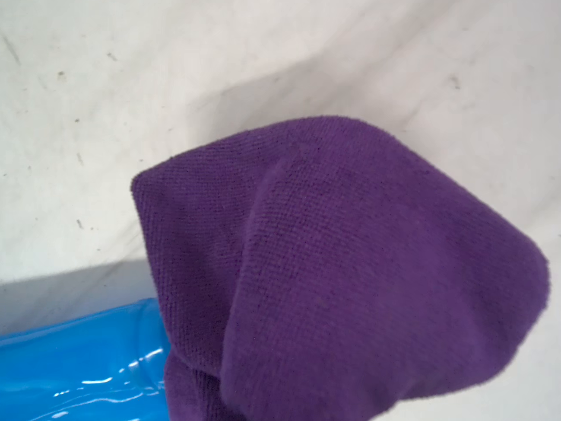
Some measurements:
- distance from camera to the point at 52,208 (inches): 6
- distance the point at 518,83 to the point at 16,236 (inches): 10
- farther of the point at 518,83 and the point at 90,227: point at 90,227
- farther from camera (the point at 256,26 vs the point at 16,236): point at 16,236
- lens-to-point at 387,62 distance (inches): 5
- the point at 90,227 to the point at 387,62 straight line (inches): 6
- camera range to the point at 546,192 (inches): 5
